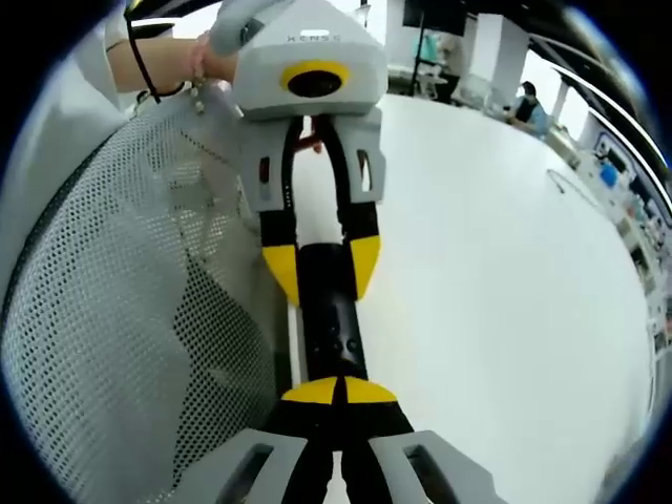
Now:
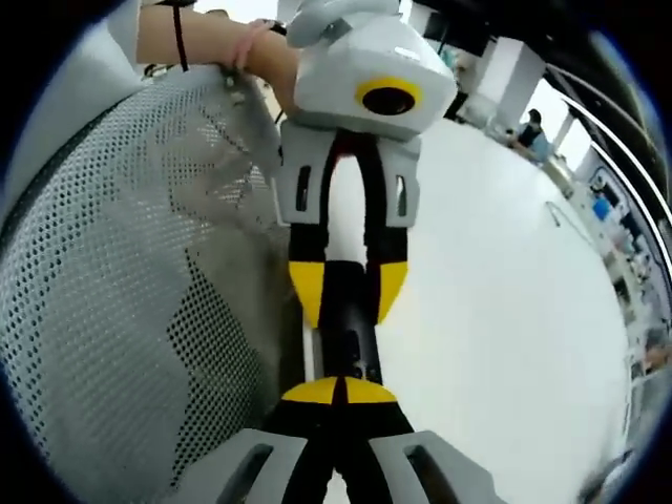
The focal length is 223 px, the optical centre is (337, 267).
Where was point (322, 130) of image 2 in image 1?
[276, 121]
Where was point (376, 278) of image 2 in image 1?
[349, 255]
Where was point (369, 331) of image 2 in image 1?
[349, 306]
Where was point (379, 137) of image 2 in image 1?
[335, 116]
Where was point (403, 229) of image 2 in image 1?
[371, 203]
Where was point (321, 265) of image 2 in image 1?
[291, 247]
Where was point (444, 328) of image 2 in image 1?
[435, 301]
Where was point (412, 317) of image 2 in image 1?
[398, 292]
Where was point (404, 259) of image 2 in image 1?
[376, 234]
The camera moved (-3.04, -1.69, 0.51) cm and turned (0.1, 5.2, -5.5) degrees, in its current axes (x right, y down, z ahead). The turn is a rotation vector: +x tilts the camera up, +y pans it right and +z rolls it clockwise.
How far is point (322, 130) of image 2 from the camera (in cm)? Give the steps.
In image 1: (276, 121)
Lens distortion: too large to triangulate
Estimated depth ≈ 11.1 cm
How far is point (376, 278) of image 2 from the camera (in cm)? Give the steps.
In image 1: (349, 255)
Lens distortion: small
Corrected for the turn = (349, 255) rotated by (-0.1, -5.2, 5.5) degrees = (330, 256)
Disparity in x = 330 - 376 = -46 px
Pixels from centre = 330 - 337 = -7 px
Depth = (focal length * move right - pixels from centre * move ahead) / disparity = (223 * (-3.04) - (-7) * 0.51) / (-46) = (-677.92 - (-3.57)) / (-46) = -674.35 / (-46) = 14.7 cm
